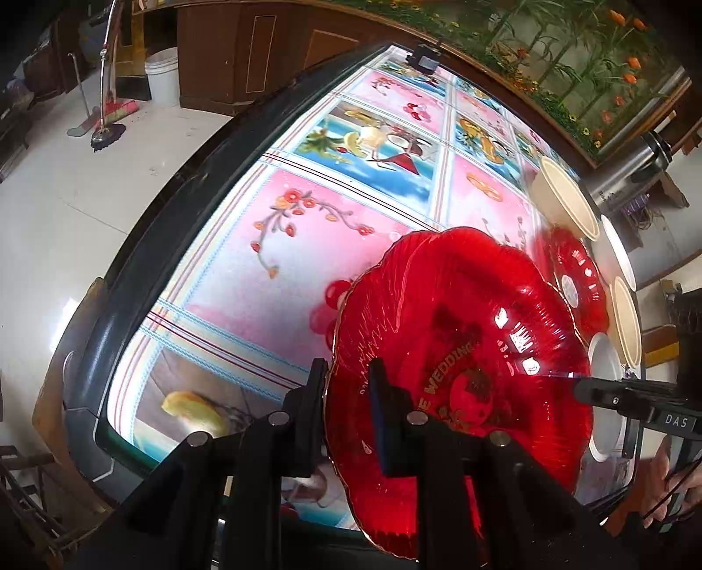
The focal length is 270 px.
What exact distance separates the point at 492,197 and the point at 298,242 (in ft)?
0.758

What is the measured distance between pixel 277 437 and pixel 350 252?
0.132 metres

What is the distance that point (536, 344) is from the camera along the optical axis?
17.5 centimetres

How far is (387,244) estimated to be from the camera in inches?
7.53

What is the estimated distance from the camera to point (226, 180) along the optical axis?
0.170m

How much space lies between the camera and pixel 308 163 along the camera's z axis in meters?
0.199

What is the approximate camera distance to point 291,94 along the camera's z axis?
0.231 meters

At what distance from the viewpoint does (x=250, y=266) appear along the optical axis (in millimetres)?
154

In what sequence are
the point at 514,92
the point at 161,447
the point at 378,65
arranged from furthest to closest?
the point at 514,92 → the point at 378,65 → the point at 161,447

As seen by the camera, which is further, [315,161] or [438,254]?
[315,161]

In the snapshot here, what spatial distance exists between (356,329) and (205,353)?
0.082 metres

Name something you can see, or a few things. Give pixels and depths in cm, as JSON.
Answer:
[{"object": "red wedding plate", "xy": [461, 351], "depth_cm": 17.1}, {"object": "glossy fruit-print tablecloth", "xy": [307, 246], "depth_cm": 17.1}]

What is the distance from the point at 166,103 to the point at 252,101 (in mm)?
621

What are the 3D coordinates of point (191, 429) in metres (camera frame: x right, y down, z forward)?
(-0.082, 0.069, 0.109)

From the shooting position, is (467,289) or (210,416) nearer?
(210,416)

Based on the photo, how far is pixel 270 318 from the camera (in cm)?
14.6

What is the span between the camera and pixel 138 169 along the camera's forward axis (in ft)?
3.000

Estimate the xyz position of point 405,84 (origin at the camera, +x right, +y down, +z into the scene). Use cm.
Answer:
(8.6, -33.2, 32.3)
